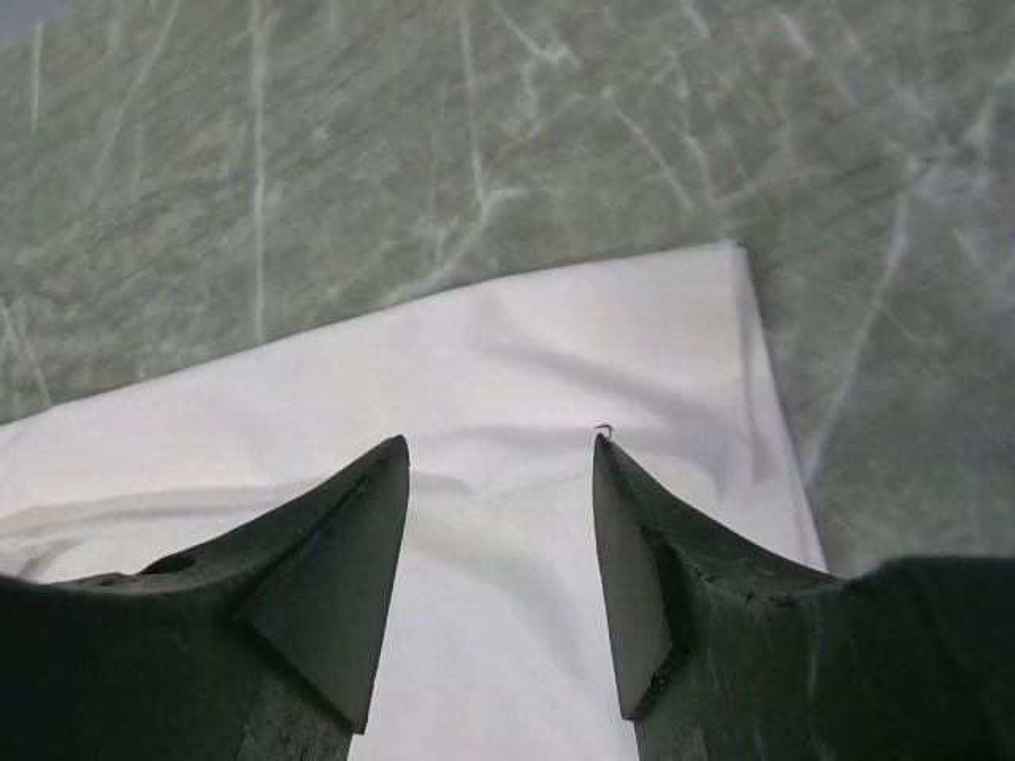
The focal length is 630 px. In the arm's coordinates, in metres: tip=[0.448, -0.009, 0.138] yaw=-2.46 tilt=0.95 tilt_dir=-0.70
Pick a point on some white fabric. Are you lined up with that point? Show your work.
White fabric: at (498, 373)
Spot straight below the gripper: (585, 435)
Error right in the image: about -0.038 m
Error up in the image: about 0.027 m
Image right, in the arm's axes = (cos(yaw), sin(yaw)) = (cos(-2.46), sin(-2.46)) = (-0.777, -0.630)
Image up, in the arm's axes = (-sin(yaw), cos(yaw)) = (0.630, -0.777)
Move = error right * image right + error up * image up = -0.038 * (-0.777, -0.630) + 0.027 * (0.630, -0.777) = (0.047, 0.003) m
Goal = tip + move = (0.448, -0.009) + (0.047, 0.003) = (0.495, -0.006) m
Distance to move = sqrt(0.047^2 + 0.003^2) = 0.047 m
Lined up (within 0.02 m)? 0.047 >= 0.02, so no
